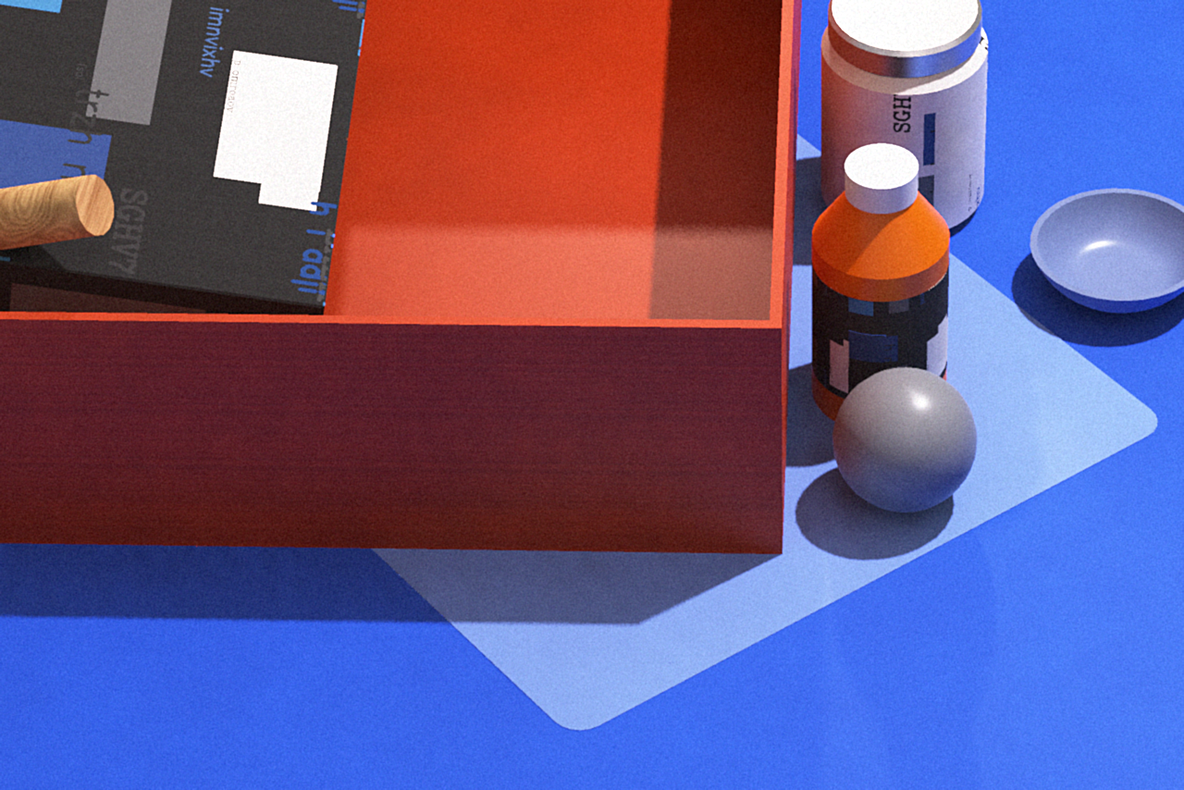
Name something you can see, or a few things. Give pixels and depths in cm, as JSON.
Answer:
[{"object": "bowl", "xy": [1113, 249], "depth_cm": 223.2}, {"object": "bottle", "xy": [877, 277], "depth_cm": 209.5}]

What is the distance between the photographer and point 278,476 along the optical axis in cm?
207.9

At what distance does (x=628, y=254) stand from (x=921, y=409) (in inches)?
8.45

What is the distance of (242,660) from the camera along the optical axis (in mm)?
2054

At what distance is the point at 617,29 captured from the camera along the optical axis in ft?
7.766

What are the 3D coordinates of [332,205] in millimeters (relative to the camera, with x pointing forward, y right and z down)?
(2121, -108, -78)

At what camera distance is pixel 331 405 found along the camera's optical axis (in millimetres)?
2053

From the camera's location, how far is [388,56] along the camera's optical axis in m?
2.355

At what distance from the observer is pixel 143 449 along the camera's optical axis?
207.3 cm

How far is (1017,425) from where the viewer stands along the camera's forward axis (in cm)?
215.0

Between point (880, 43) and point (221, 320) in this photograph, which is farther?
point (880, 43)

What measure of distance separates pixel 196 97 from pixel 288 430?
0.172 metres

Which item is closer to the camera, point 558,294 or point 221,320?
point 221,320

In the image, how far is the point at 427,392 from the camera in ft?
6.712

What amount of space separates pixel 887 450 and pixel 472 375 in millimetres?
173

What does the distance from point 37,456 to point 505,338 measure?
0.670 ft

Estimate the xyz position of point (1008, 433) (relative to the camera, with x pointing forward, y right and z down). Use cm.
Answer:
(214.6, 17.5, 1.6)
